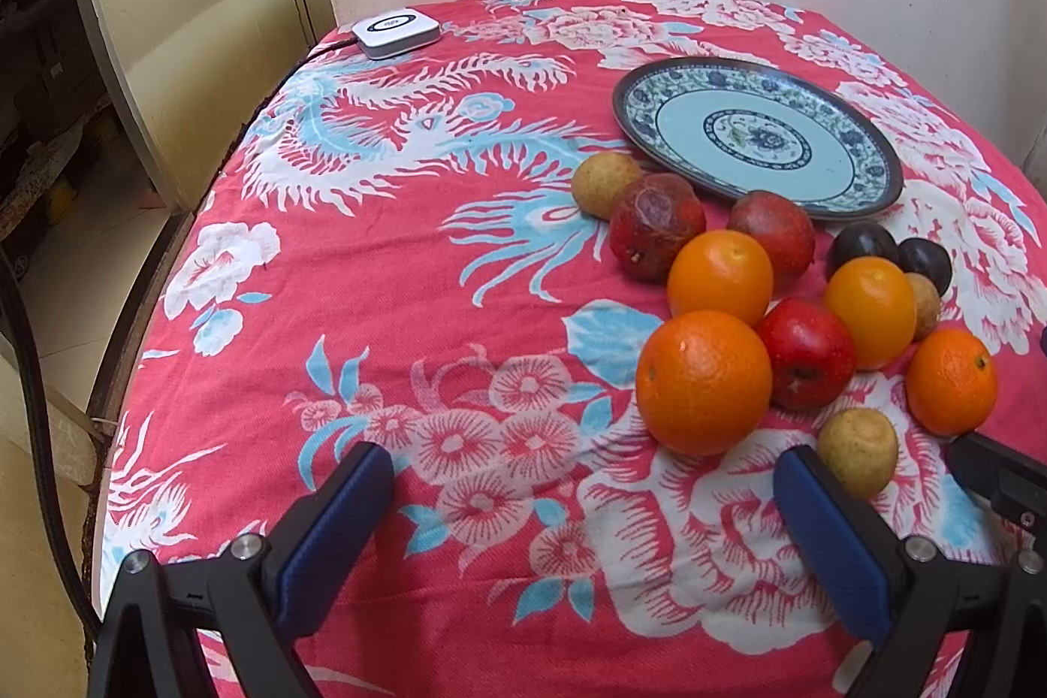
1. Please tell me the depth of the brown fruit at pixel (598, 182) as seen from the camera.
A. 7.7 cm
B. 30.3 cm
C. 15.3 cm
C.
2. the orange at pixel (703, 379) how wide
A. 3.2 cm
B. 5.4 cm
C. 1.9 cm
A.
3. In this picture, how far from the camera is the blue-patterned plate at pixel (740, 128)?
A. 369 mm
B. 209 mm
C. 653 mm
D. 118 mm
B.
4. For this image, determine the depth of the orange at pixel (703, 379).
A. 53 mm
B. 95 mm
B.
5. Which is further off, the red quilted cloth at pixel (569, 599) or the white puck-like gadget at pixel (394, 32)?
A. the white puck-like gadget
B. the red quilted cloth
A.
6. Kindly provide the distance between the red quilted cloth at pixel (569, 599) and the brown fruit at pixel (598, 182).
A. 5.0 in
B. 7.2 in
A.
